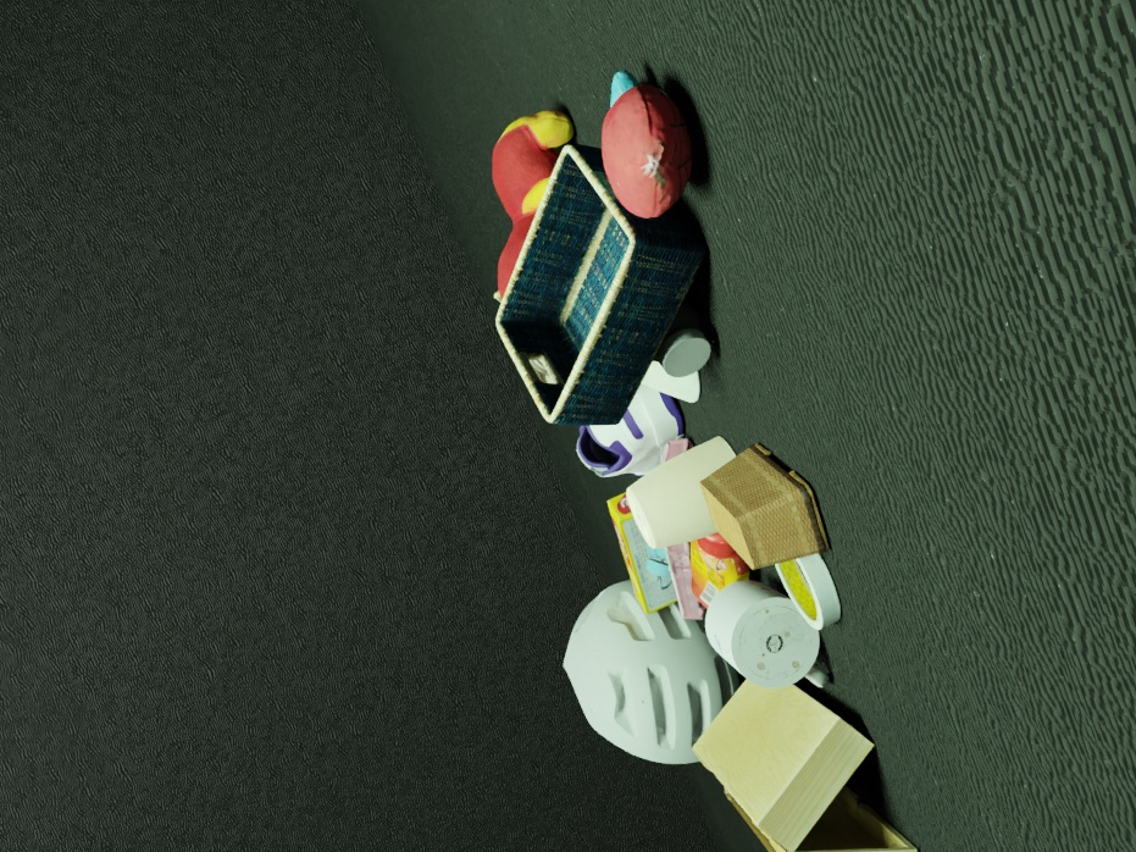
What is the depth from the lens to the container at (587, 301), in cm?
91.7
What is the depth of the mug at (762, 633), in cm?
106.0
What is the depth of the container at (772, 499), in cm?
90.2
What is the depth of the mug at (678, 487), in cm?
107.6
